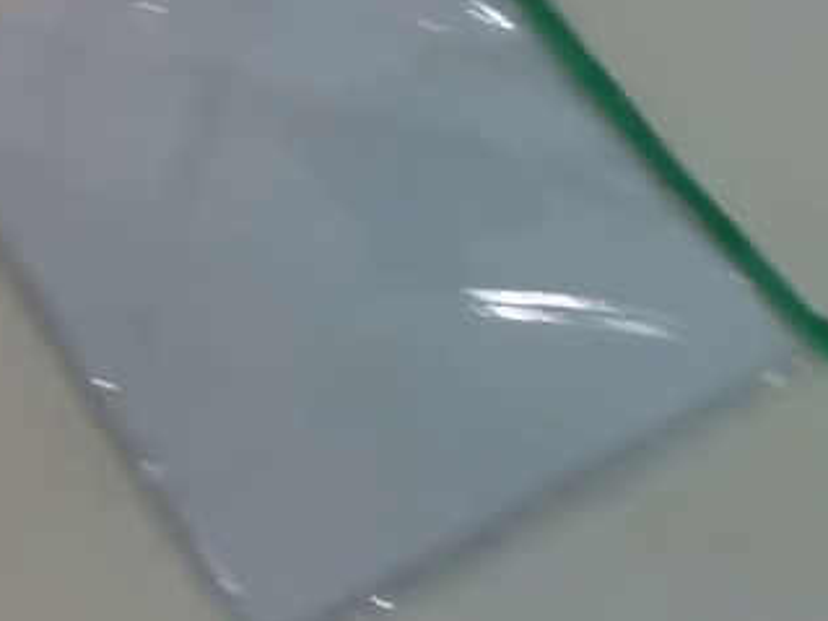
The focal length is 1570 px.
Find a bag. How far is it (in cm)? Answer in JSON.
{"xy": [333, 206], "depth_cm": 54.9}
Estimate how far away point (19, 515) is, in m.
0.474
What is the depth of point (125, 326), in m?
0.515
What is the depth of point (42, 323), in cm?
51.6
